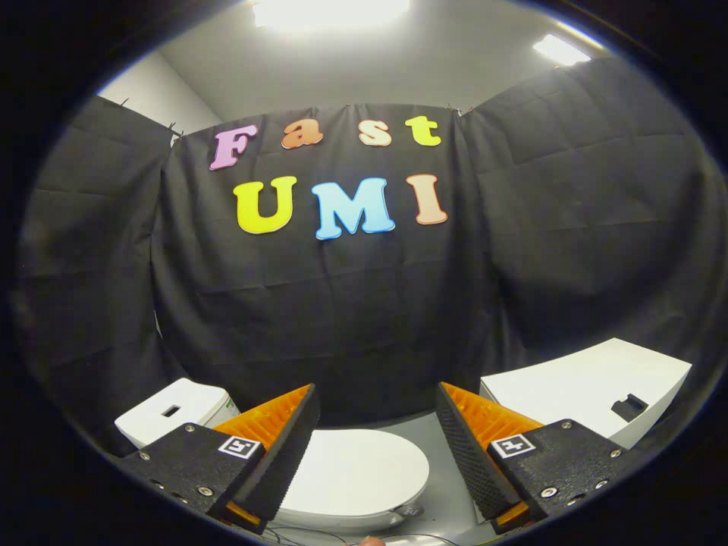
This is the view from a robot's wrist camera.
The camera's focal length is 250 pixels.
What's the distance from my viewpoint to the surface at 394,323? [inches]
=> 42.1 inches.
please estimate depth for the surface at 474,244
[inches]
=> 43.5 inches.
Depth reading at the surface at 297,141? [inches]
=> 47.2 inches.
